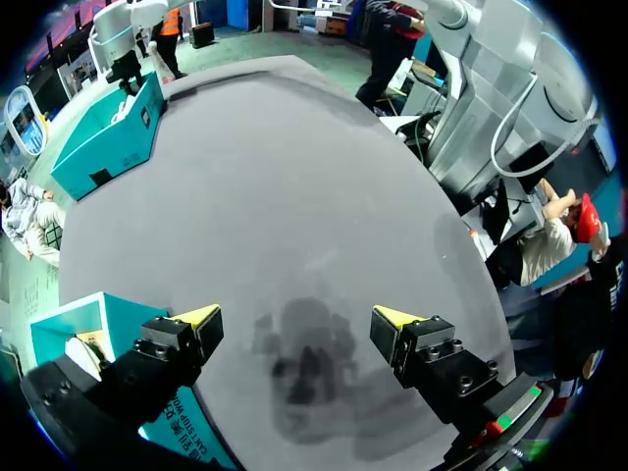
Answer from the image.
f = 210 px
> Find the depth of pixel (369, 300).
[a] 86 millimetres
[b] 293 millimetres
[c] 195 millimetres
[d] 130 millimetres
b
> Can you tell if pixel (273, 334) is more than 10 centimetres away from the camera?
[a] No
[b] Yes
b
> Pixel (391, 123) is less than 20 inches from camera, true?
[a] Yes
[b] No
b
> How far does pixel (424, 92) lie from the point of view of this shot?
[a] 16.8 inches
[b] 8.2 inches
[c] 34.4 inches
c
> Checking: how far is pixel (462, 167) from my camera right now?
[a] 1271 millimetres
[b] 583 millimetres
b
